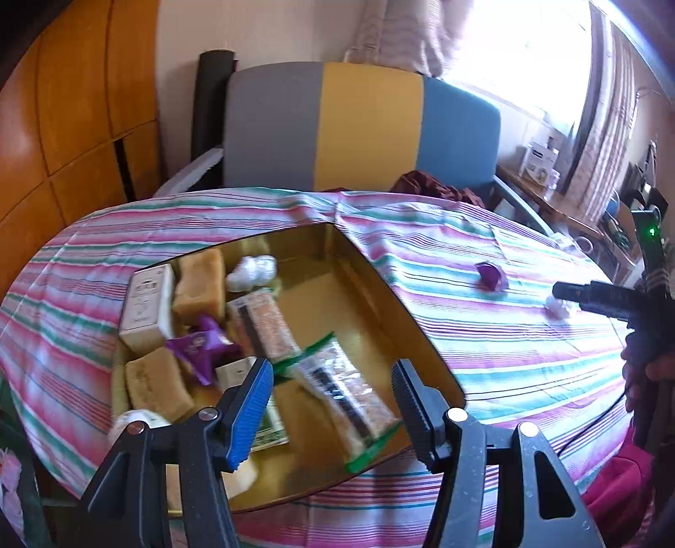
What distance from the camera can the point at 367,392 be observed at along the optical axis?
0.662 ft

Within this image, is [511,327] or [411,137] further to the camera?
[411,137]

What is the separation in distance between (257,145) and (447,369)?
0.981 m

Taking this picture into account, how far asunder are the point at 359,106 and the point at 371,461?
0.999 meters

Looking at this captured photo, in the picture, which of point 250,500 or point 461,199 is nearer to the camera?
point 250,500

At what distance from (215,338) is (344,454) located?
0.507ft

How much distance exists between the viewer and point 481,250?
43.0cm

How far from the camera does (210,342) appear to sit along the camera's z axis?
0.706ft

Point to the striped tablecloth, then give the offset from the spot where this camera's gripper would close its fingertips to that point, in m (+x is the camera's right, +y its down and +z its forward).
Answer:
[506, 337], offset (0.238, 0.023, 0.159)

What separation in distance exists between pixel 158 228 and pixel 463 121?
106.7 cm

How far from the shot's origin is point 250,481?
0.416ft

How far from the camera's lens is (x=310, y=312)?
0.293 meters

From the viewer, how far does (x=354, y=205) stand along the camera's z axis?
0.531m

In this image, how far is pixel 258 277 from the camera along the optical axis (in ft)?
0.968

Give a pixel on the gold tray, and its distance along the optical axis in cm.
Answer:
[426, 350], 21.1 cm

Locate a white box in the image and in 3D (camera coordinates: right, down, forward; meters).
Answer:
(146,305), at (-0.191, 0.012, 0.217)

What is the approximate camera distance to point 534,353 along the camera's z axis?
27.3cm

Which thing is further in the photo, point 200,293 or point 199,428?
point 200,293

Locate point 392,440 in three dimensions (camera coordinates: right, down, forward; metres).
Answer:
(0.054, 0.129, 0.198)

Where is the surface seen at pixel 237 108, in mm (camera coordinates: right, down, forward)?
(-361, -712, 759)
